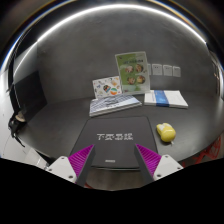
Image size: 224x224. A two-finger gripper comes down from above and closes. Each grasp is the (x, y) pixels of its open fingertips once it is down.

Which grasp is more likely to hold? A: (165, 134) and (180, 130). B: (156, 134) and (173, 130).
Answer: B

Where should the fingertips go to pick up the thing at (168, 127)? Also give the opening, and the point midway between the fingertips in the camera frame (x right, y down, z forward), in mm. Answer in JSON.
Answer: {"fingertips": [[157, 138], [175, 135]], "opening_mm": 80, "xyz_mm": [199, 90, 259]}

